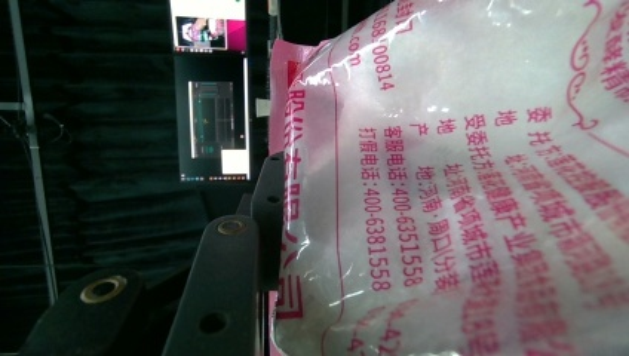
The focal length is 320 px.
The spot at pixel (485, 24) and the spot at pixel (469, 190): distance (feet)? Number only.
0.2
I'd like the distance from the camera to the spot at pixel (25, 220). (in feet) Number only.
7.0
Please report the distance between the lens and the spot at pixel (485, 24). (in feet) Number only.
0.3
